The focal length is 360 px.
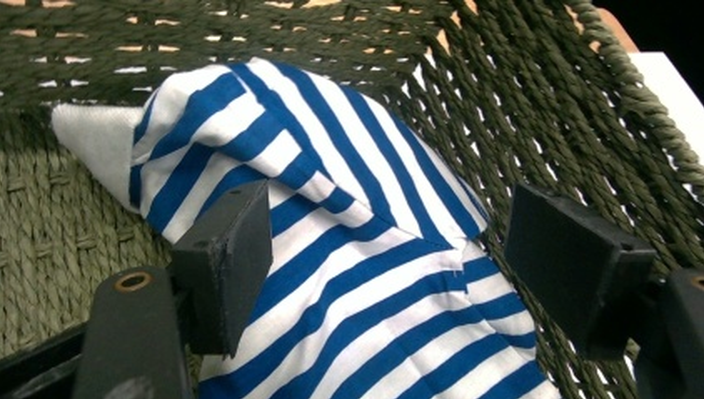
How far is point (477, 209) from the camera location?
17.5 centimetres

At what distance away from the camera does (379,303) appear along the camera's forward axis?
0.15m

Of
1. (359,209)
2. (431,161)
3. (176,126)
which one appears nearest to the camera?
(176,126)

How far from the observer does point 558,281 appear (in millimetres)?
83

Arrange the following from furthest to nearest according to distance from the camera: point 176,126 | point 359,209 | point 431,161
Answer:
point 431,161
point 359,209
point 176,126

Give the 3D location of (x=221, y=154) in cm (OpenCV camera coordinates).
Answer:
(-4.5, -1.5, 12.3)

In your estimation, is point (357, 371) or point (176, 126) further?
point (357, 371)

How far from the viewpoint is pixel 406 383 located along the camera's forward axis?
0.483 ft

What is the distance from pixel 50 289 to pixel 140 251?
30 millimetres

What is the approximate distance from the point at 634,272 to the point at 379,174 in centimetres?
9.4

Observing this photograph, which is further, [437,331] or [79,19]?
[437,331]

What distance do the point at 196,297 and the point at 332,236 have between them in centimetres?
7.8

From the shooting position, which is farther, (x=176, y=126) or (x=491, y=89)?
(x=491, y=89)

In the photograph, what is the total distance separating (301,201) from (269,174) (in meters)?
0.02

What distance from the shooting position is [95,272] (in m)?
0.13

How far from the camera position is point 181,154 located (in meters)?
0.12

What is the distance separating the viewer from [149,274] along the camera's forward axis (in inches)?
2.54

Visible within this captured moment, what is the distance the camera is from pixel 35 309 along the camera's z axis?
123 mm

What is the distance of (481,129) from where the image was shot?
181mm

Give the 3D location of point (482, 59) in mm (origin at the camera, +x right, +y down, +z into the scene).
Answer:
(62, -66, 171)

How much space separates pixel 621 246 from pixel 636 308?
0.01 m

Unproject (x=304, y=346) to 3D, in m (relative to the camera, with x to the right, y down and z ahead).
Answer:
(-0.016, 0.050, 0.123)

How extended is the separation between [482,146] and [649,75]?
1.480 ft
